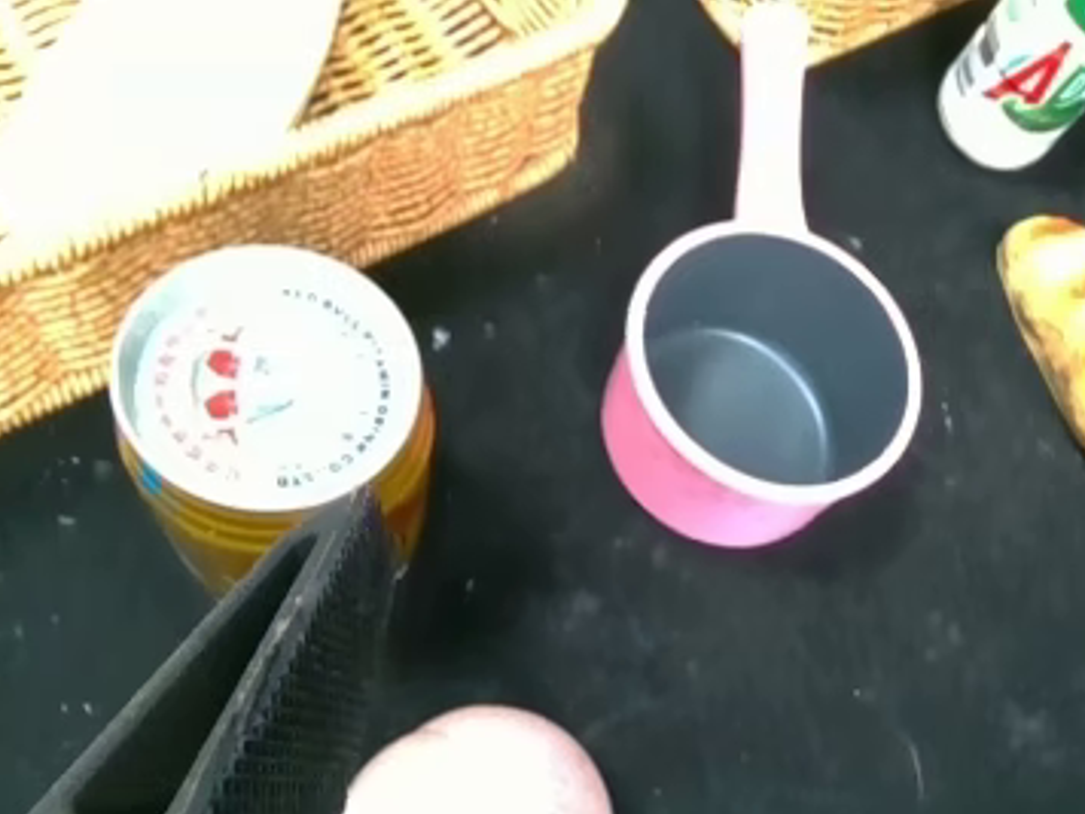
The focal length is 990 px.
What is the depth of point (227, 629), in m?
0.093
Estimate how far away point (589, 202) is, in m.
0.340
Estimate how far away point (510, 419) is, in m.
0.307
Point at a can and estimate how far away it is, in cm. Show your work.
Position in the image: (269, 388)
Opposite edges: (120, 440), (422, 382)
Apparent span = sqrt((422 - 120)^2 + (440 - 382)^2) = 308 px
Physical span: about 5.9 cm
Depth = focal length * physical span / apparent span = 990 * 5.9 / 308 = 19.0 cm
